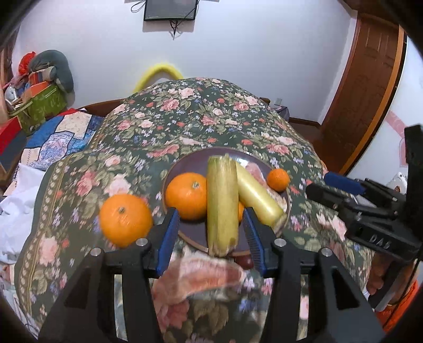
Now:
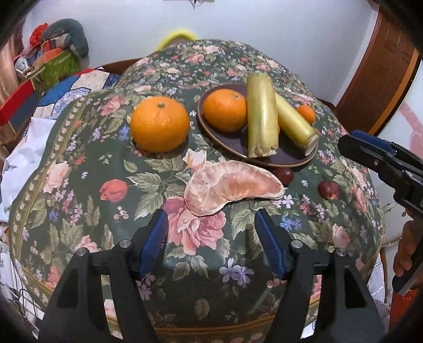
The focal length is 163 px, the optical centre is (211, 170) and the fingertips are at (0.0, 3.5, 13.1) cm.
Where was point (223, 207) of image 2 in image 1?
[185, 298]
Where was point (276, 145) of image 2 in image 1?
[236, 240]
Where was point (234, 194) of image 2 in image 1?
[195, 288]
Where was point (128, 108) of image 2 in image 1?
[99, 191]
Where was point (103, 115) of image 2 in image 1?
[78, 195]
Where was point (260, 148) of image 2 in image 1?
[217, 249]
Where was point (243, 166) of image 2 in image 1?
[202, 264]
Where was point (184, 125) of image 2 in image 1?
[145, 224]
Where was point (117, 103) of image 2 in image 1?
[89, 182]
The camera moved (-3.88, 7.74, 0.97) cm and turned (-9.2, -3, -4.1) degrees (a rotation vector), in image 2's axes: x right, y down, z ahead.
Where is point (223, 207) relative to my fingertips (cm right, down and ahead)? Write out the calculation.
Match in image 1: (185, 298)
Lens distortion: too large to triangulate
Depth by eye ≈ 14.4 cm
Right of the camera = (x - centre x) × depth / focal length = (223 - 211) × 14.4 / 163 = 1.1 cm
Down from the camera = (y - centre y) × depth / focal length = (207 - 170) × 14.4 / 163 = 3.3 cm
Offset = (right, down, depth) - fingertips = (1.1, 3.3, 14.4) - (0.0, 3.5, 13.1) = (1.1, -0.2, 1.3) cm
Would the fingertips close on that exact spot? maybe
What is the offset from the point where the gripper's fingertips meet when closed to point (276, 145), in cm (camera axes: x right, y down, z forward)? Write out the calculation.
Match in image 1: (236, 240)
Lens distortion: too large to triangulate
Depth by eye ≈ 16.0 cm
Right of the camera ≈ 6.8 cm
Down from the camera ≈ -2.6 cm
Offset = (right, down, depth) - fingertips = (6.8, -2.6, 16.0) - (0.0, 3.5, 13.1) = (6.8, -6.1, 2.9) cm
Would the fingertips close on that exact spot? no
